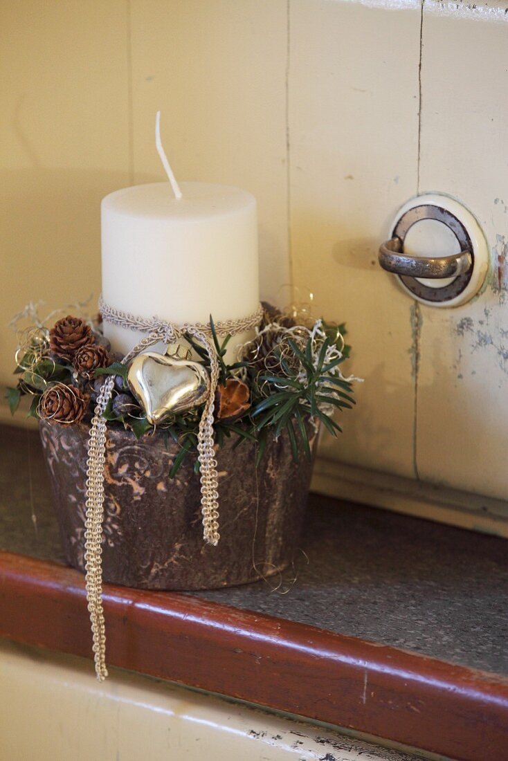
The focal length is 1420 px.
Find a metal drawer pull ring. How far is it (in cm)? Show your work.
Position in the image: (423, 263)
Edge pixels: (379, 257), (470, 268)
Apparent size = √((470 - 379)² + (268 - 257)²) = 92 px
Physical size ≈ 4.6 cm
Depth = focal length · physical size / apparent size = 1420 · 4.6 / 92 = 71.0 cm
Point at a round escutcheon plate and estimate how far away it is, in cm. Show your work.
Position in the image: (440, 241)
Edge pixels: (423, 195), (459, 305)
Apparent size = √((459 - 423)² + (305 - 195)²) = 116 px
Physical size ≈ 6.0 cm
Depth = focal length · physical size / apparent size = 1420 · 6.0 / 116 = 73.4 cm
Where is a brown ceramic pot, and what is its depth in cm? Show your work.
Position in the image: (174, 509)
Edge pixels: (53, 493), (300, 525)
Apparent size = √((300 - 53)² + (525 - 493)²) = 249 px
Physical size ≈ 12.2 cm
Depth = focal length · physical size / apparent size = 1420 · 12.2 / 249 = 69.6 cm
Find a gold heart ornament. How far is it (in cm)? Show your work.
Position in the image: (167, 382)
Edge pixels: (127, 381), (207, 385)
Apparent size = √((207 - 127)² + (385 - 381)²) = 80 px
Physical size ≈ 3.7 cm
Depth = focal length · physical size / apparent size = 1420 · 3.7 / 80 = 65.7 cm
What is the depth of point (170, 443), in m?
0.667
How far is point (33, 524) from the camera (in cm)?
79.6
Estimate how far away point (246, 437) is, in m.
0.671
